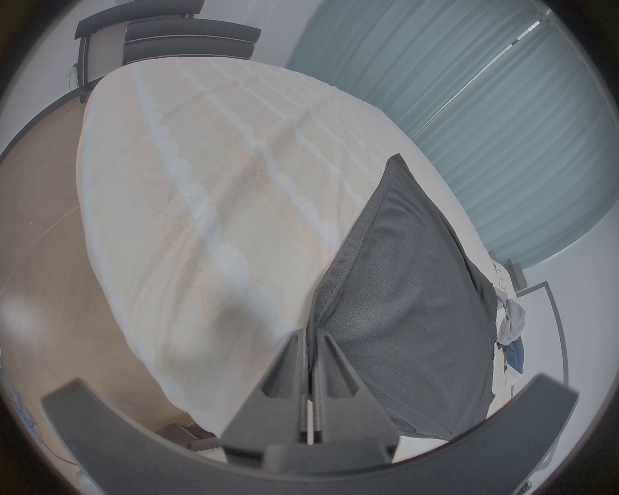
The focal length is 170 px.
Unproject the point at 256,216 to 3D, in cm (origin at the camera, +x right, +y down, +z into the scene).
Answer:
(-3.6, -2.2, 11.4)

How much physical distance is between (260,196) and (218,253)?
55mm

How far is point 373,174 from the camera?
0.24 metres

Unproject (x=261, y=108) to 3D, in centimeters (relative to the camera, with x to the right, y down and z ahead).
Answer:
(-6.2, -18.5, 17.9)

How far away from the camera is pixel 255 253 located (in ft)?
0.34

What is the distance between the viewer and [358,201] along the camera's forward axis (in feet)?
0.61

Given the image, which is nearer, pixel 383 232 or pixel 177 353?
pixel 177 353

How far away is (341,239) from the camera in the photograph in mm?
147

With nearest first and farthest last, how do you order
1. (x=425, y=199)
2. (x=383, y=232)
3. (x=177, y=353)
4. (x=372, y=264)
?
(x=177, y=353)
(x=372, y=264)
(x=383, y=232)
(x=425, y=199)

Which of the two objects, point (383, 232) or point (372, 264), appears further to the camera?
point (383, 232)

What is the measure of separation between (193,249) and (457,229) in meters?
0.66

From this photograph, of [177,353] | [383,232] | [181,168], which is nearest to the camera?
[177,353]

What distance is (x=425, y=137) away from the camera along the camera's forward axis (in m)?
1.03

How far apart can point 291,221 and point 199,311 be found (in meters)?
0.09

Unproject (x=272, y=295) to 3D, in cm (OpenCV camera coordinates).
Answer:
(-2.1, 2.8, 9.7)

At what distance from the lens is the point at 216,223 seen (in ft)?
0.32

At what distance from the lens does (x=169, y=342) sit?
61 mm

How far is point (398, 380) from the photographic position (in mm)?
116

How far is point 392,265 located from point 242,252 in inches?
6.06

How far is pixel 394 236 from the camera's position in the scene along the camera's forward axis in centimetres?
20.0

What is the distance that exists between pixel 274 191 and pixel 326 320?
10.7cm

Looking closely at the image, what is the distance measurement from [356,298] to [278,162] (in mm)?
141

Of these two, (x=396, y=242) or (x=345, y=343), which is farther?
(x=396, y=242)
